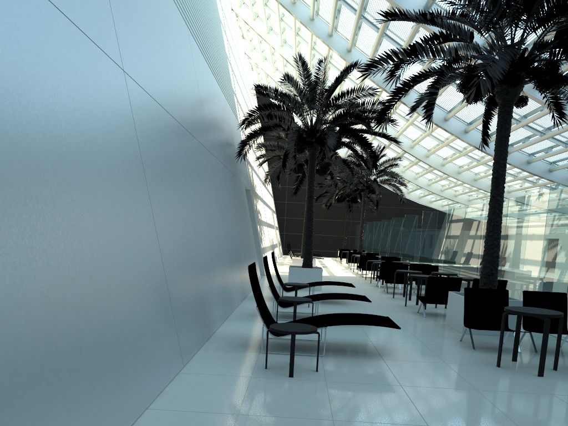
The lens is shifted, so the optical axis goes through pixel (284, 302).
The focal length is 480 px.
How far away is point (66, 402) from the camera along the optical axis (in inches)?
115

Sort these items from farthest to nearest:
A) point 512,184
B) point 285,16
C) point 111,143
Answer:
point 512,184 → point 285,16 → point 111,143

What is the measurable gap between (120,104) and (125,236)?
1.48 meters

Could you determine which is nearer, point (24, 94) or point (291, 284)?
point (24, 94)

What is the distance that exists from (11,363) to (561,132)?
17.7 meters

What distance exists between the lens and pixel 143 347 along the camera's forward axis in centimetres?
439

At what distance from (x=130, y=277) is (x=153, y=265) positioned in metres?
0.72

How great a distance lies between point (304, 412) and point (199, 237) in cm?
415

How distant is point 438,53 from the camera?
333 inches

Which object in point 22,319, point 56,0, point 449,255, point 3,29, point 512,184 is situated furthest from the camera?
point 512,184

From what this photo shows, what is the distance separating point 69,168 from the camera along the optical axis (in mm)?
3484

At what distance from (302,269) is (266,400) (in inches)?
386

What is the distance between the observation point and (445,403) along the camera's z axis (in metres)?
4.77

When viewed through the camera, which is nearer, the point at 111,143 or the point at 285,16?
the point at 111,143

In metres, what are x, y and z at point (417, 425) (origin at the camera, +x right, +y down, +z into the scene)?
(1.15, 1.06, 4.16)

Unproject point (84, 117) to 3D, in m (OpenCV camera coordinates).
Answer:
(-1.61, -1.50, 3.91)

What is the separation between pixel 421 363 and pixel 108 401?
4154 millimetres

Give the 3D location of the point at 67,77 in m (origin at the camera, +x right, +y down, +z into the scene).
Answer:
(-1.66, -1.73, 3.71)

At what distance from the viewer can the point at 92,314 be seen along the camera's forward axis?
3470mm

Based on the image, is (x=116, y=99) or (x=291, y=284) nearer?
(x=116, y=99)

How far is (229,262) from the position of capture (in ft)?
33.9

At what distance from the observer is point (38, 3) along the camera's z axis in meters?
3.43

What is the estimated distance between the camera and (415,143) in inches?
971
